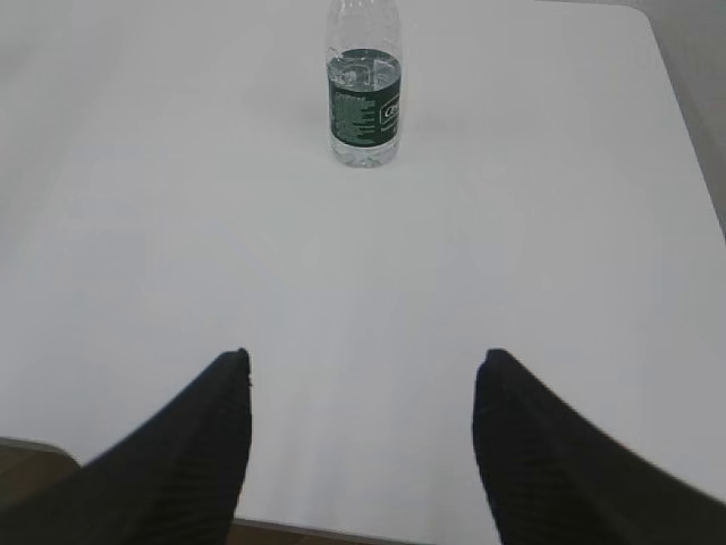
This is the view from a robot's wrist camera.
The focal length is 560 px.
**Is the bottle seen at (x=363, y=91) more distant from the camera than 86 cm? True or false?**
False.

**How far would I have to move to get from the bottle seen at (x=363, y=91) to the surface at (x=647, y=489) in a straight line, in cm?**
38.5 cm.

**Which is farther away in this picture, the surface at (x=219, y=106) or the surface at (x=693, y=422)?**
The surface at (x=219, y=106).

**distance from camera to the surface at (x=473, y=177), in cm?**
47.8 cm.

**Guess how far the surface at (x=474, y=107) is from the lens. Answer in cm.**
53.7 cm.

